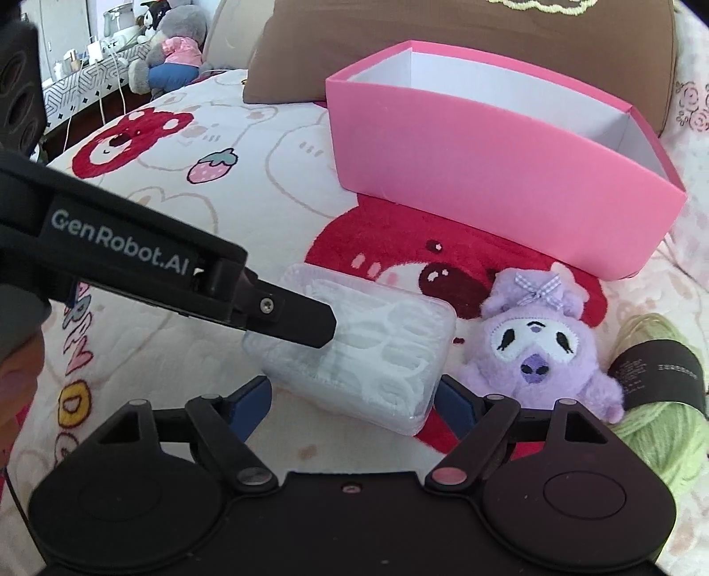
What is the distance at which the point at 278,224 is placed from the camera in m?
0.271

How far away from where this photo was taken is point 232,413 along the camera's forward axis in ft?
0.325

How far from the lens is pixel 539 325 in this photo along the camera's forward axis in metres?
0.158

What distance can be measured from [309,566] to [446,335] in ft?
0.350

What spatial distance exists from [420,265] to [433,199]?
6.6cm

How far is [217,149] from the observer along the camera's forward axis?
36.8 centimetres

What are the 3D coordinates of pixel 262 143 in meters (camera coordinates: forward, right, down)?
(0.367, -0.112, -0.203)

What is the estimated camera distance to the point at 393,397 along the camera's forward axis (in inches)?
4.67

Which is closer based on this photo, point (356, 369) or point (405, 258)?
point (356, 369)

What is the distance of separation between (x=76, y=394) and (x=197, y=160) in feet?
1.030

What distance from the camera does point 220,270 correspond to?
0.073 m

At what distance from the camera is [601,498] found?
38 mm

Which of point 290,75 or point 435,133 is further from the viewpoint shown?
point 290,75

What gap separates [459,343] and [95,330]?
265 mm

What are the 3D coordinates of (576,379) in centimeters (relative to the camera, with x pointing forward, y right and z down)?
(13.9, 11.6, 3.8)

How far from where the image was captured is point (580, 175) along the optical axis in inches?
6.70

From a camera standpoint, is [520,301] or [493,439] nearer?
[493,439]
